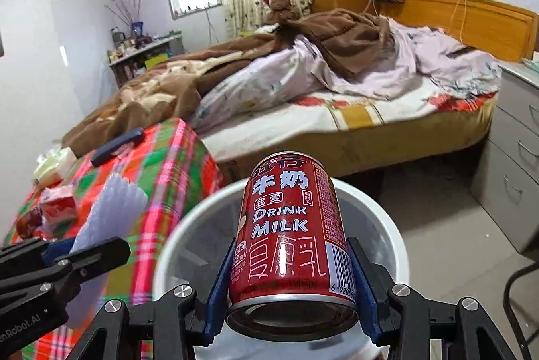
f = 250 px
Input: I'd like to know the width of the red cylindrical metal can.
[a] 4.5 cm [b] 11.4 cm [c] 18.2 cm [d] 7.1 cm
Output: a
Input: Which is the more faraway one, the red cylindrical metal can or the round white plastic trash bin?
[a] the red cylindrical metal can [b] the round white plastic trash bin
Output: b
